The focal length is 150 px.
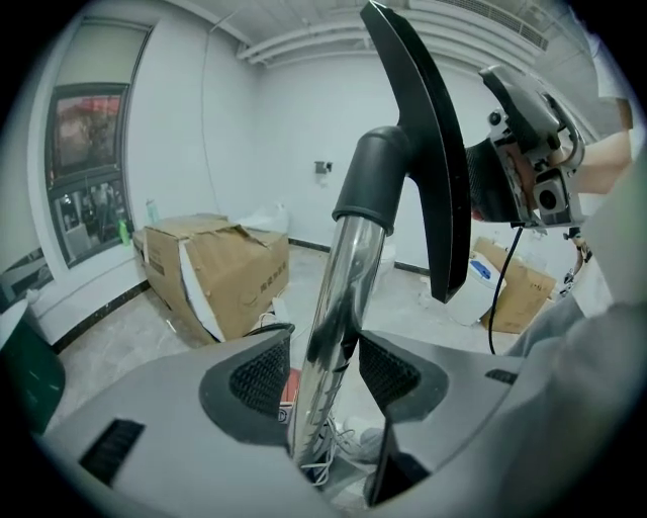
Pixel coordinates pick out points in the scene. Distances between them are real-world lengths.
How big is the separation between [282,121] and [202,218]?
1442 mm

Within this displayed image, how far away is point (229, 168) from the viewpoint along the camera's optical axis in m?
1.477

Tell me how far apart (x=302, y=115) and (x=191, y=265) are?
6.238ft

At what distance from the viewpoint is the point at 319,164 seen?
1.528m

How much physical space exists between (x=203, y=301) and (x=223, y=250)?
0.792ft

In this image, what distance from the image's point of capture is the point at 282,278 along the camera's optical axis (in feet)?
3.938

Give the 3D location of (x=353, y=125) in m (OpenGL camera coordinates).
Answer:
(0.283, 1.389, -1.315)

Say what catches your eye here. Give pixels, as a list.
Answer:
- chrome vacuum wand (338,304)
- black floor nozzle (425,172)

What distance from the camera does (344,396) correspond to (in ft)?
1.924

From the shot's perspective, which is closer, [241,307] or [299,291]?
[241,307]

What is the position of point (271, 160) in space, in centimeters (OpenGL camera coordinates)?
(-69.5, 121.6, -167.8)

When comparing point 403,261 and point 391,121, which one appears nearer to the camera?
point 391,121

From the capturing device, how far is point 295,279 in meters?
1.400

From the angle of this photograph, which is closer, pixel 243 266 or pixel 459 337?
pixel 243 266

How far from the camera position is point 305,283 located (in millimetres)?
1368

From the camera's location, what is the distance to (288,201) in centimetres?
185.4

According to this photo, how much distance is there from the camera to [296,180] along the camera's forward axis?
1717mm

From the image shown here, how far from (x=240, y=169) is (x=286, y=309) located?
5.734ft
